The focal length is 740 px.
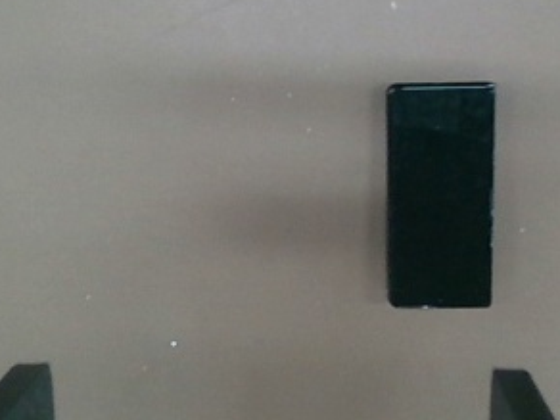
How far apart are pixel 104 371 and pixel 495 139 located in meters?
0.324

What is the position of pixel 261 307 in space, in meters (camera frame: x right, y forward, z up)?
(-0.012, 0.540, -0.068)

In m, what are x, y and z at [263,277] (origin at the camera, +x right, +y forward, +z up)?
(-0.011, 0.533, -0.046)

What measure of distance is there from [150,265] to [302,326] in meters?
0.115

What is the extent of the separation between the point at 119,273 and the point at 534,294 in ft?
0.958

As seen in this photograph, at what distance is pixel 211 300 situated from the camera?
1.773 feet

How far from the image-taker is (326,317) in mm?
539

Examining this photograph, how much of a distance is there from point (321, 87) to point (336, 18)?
0.047 meters

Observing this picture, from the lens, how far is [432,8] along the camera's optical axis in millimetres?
470

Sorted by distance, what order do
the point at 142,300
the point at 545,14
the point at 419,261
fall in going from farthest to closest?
the point at 142,300
the point at 419,261
the point at 545,14

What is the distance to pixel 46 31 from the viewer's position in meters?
0.491

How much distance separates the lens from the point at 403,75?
0.484 meters

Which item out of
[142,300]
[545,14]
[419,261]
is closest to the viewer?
[545,14]

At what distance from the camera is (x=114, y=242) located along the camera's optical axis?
1.746 ft

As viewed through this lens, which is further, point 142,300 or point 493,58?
point 142,300

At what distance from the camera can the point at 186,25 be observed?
1.587ft

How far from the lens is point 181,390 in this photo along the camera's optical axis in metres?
0.563

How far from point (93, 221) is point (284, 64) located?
0.173 metres

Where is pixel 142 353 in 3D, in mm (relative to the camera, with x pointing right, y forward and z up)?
(-97, 556, -101)

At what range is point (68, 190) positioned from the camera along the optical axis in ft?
1.716

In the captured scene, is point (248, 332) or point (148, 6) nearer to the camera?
point (148, 6)

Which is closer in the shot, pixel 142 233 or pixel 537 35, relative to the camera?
pixel 537 35

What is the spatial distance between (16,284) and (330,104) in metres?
0.257
